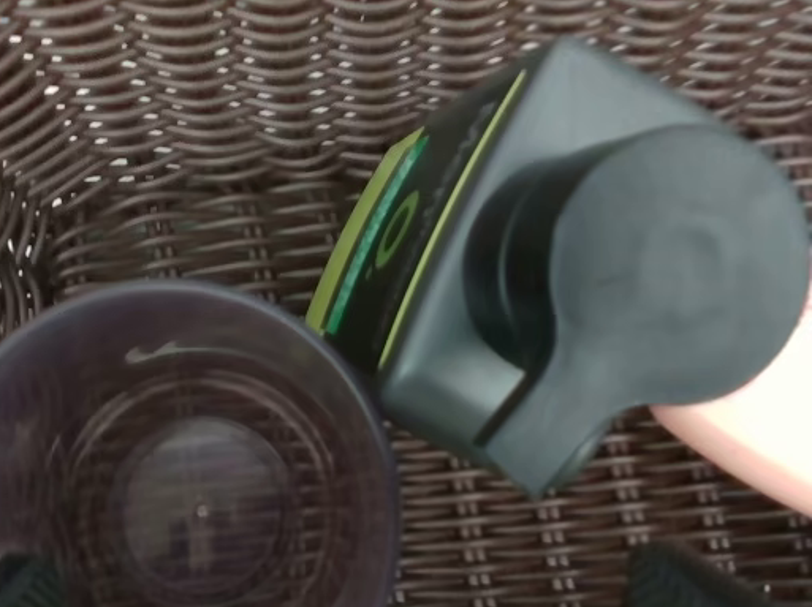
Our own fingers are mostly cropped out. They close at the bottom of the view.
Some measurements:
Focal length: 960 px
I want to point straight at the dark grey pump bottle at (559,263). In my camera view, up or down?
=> Up
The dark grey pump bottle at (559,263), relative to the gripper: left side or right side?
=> Right
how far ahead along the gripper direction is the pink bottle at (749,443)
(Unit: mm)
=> 77 mm
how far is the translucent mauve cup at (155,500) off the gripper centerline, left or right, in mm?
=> 41 mm left
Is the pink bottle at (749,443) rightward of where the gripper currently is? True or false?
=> True
